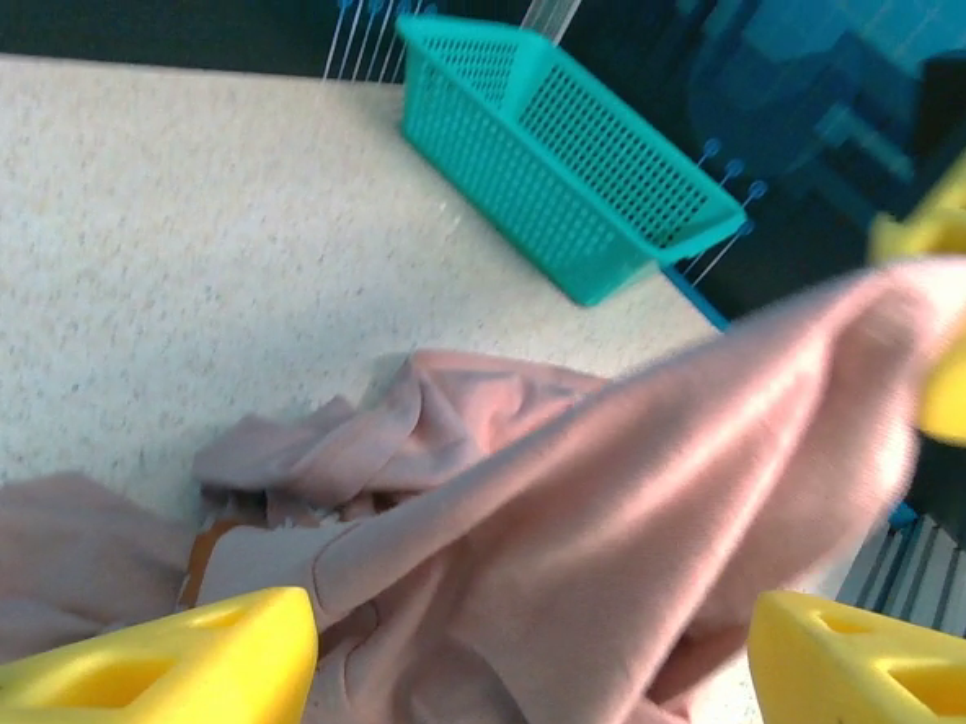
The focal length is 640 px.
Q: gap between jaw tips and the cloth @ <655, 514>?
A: ~3.6 cm
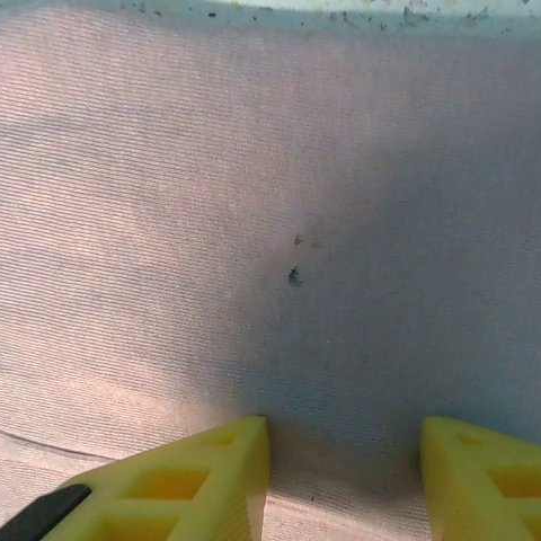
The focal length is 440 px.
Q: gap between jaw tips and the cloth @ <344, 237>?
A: ~4.3 cm
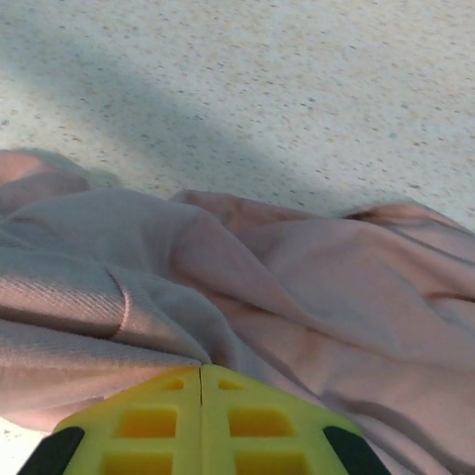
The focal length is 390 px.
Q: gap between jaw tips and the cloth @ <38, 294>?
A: ~4.5 cm
